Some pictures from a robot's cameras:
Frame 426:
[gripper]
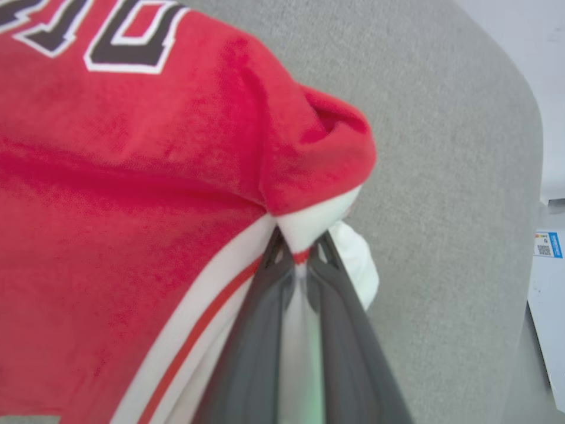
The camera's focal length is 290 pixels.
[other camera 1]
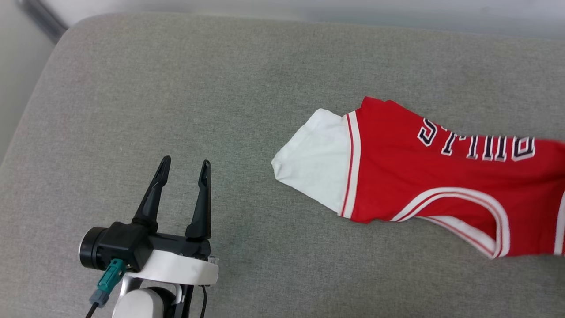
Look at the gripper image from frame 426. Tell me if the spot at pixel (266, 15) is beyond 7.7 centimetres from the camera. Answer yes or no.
yes

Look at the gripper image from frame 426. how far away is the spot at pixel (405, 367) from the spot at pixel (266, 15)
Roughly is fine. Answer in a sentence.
Taking depth into account, the spot at pixel (266, 15) and the spot at pixel (405, 367) are 23 centimetres apart.

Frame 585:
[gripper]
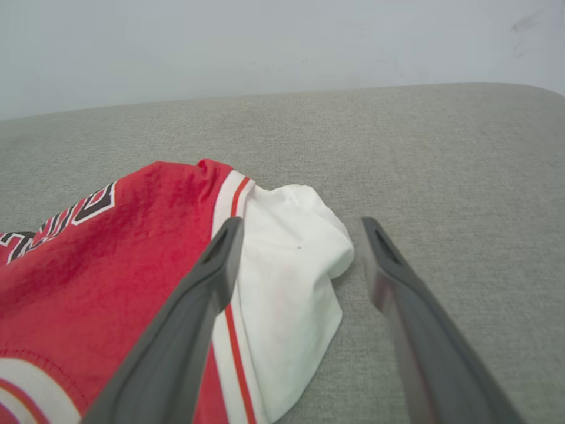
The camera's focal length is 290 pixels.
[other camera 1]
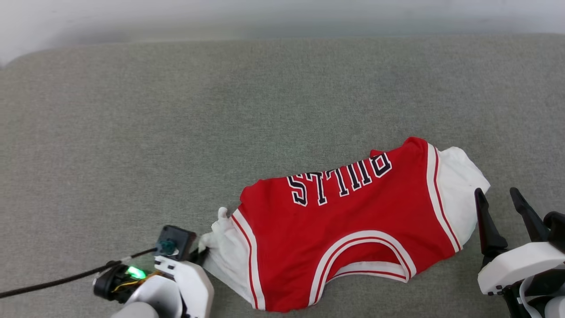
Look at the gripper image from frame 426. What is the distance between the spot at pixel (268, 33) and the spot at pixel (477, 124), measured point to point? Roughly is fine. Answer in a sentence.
Measured in 3D, the distance from the spot at pixel (268, 33) to the spot at pixel (477, 124) is 20 centimetres.

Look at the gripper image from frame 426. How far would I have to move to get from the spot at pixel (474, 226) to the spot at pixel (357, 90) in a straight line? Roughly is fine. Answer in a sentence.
The spot at pixel (474, 226) and the spot at pixel (357, 90) sit about 15 centimetres from each other.

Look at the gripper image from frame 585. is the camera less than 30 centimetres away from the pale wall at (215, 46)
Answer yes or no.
no

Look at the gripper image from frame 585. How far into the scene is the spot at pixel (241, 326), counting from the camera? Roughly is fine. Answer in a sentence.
Measured from the camera, the spot at pixel (241, 326) is 15 centimetres away.

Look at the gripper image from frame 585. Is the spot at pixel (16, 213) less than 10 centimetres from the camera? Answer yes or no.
no

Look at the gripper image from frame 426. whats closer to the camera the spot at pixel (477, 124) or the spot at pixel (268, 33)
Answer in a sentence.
Of the spot at pixel (477, 124) and the spot at pixel (268, 33), the lower depth value goes to the spot at pixel (268, 33).

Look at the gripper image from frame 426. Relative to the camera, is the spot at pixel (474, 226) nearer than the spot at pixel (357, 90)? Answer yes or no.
no

